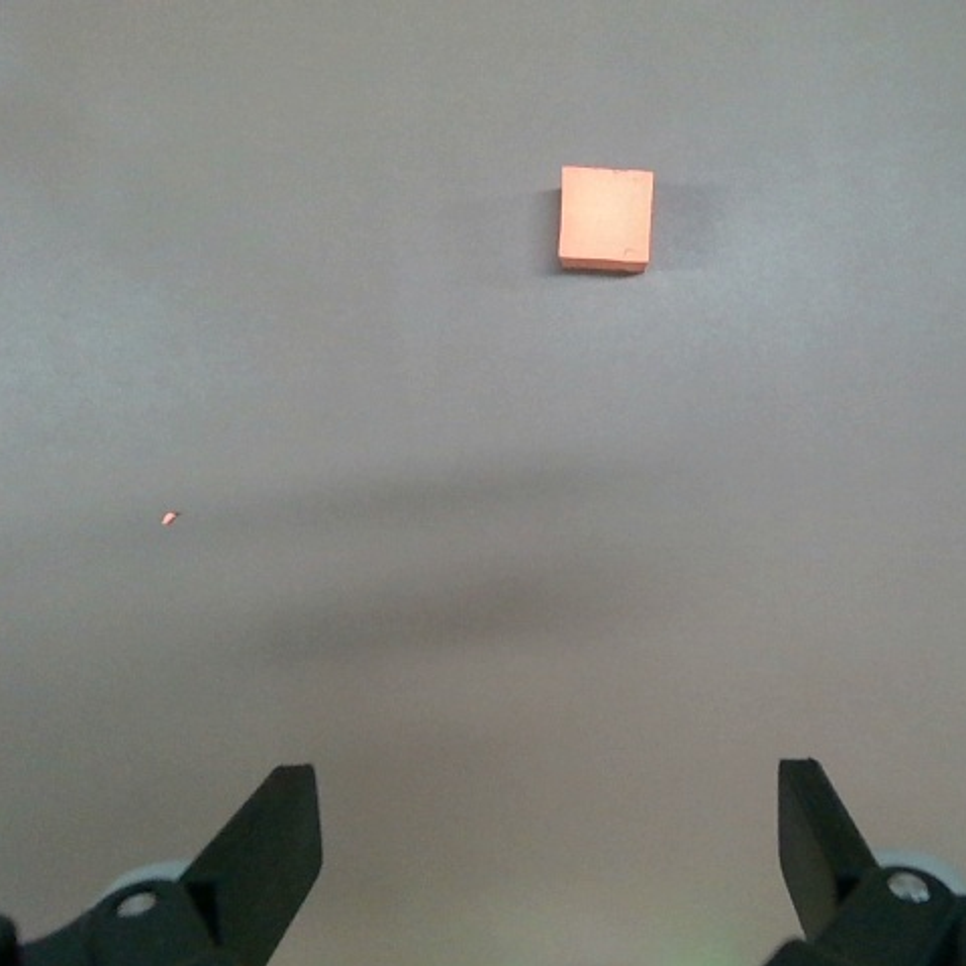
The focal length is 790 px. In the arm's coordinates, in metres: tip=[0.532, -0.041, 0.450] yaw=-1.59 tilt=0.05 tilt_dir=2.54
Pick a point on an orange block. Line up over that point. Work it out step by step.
Orange block: at (607, 203)
Spot straight below the gripper: (596, 475)
Gap right in the picture ~ 0.010 m
Gap up in the picture ~ 0.193 m
Picture right, in the arm's axes = (cos(yaw), sin(yaw)) = (cos(-1.59), sin(-1.59)) = (-0.019, -1.000)
Picture up, in the arm's axes = (-sin(yaw), cos(yaw)) = (1.000, -0.019)
Move = gap right * picture right + gap up * picture up = 0.010 * (-0.019, -1.000) + 0.193 * (1.000, -0.019) = (0.193, -0.014) m
New position = tip + move = (0.532, -0.041) + (0.193, -0.014) = (0.725, -0.055) m
Length of the move = sqrt(0.193**2 + (-0.014)**2) = 0.194 m
Lined up before moving (within 0.02 m)? 0.194 >= 0.02, so no
